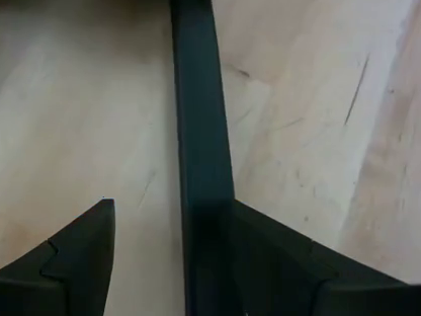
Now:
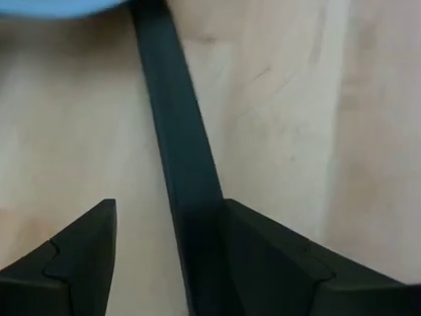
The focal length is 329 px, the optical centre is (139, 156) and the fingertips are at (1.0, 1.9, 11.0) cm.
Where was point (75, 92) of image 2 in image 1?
[96, 80]
